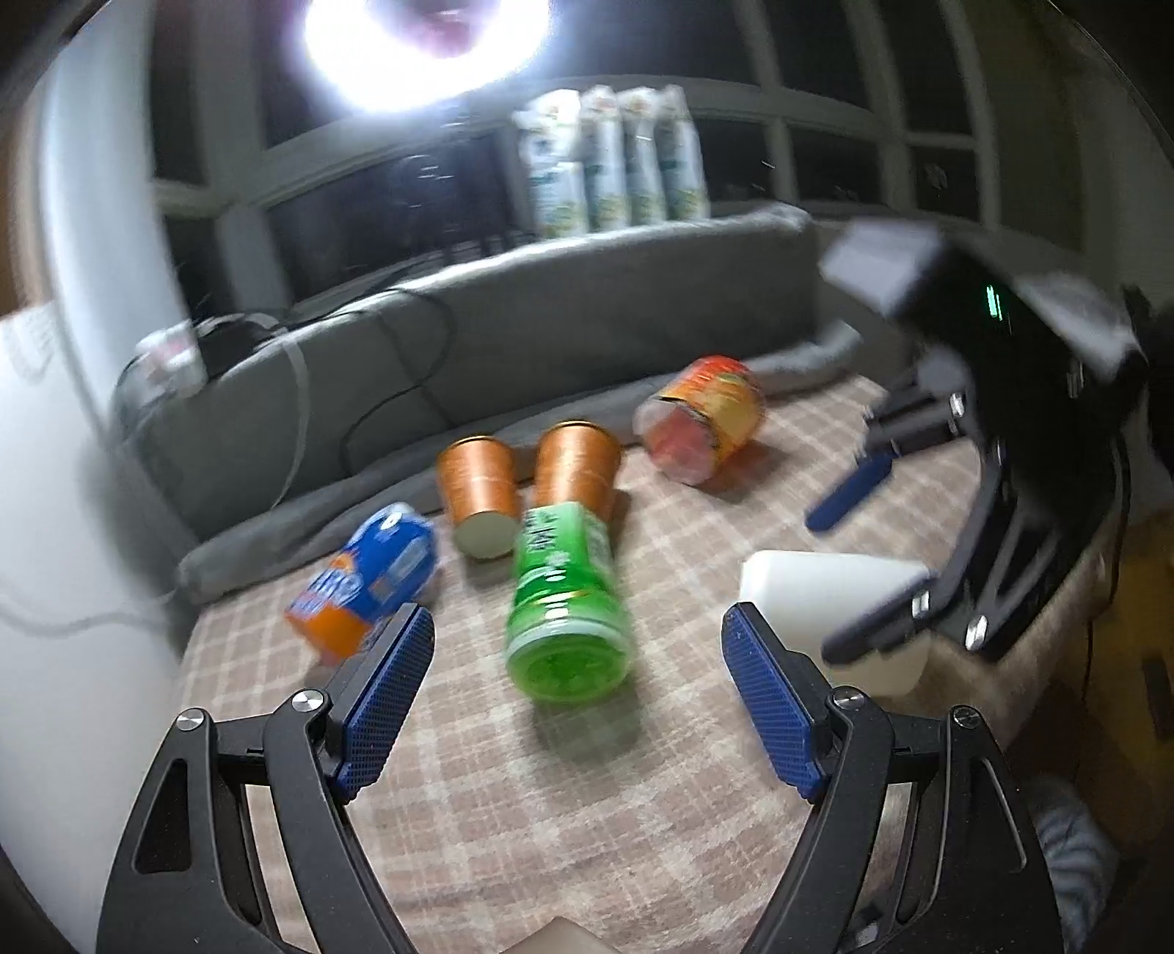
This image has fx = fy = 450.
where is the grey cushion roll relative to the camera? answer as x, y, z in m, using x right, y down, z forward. (-0.179, 0.003, 0.401)
